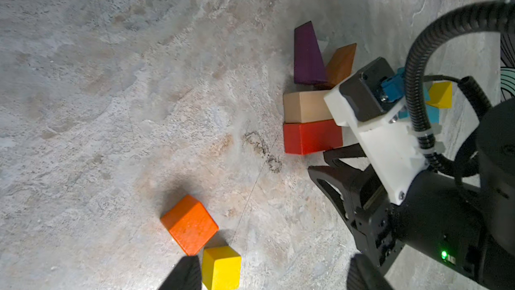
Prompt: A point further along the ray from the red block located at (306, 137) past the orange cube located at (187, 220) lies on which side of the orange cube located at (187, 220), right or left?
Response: left

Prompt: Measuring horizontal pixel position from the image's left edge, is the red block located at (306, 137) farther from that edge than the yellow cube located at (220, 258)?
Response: yes

